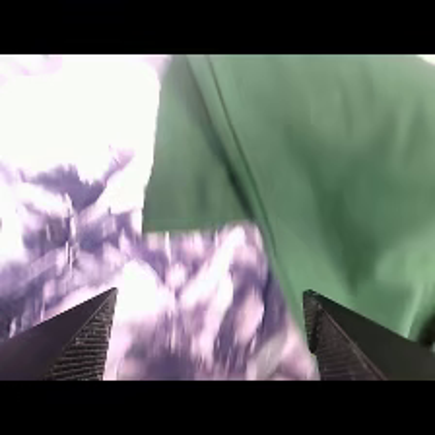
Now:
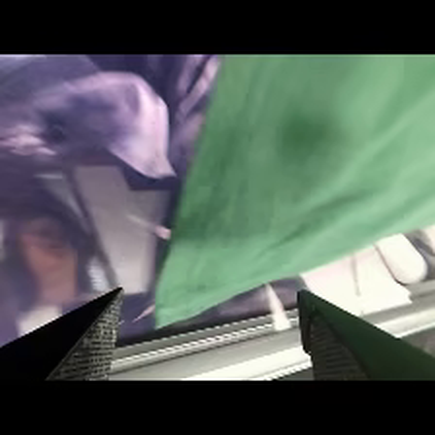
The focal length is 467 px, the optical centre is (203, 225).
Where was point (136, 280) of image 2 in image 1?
out of view
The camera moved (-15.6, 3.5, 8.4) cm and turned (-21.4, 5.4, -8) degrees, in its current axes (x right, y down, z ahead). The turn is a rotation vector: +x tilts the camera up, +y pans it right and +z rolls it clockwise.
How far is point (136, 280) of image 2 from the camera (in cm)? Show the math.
In image 1: out of view, so can't triangulate
Depth ≈ 20.7 cm
